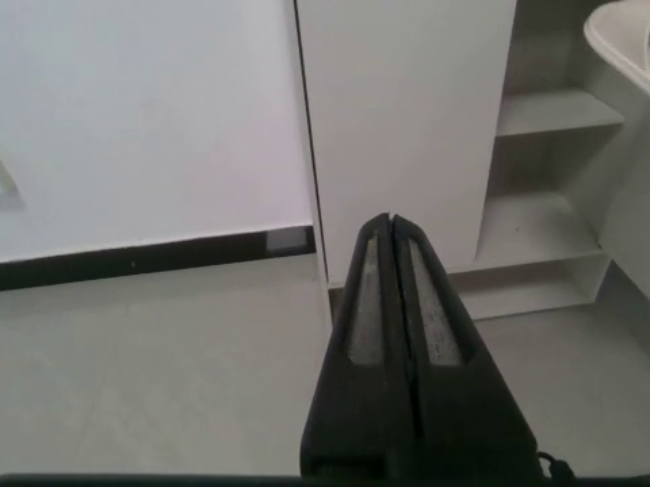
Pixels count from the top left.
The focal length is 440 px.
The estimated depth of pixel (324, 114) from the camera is 425 mm.
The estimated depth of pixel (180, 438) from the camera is 549 mm.
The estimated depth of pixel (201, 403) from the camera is 584 mm.
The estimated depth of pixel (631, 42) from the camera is 290 mm.
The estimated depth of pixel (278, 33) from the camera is 583 mm.
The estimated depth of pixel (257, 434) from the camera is 545 mm.
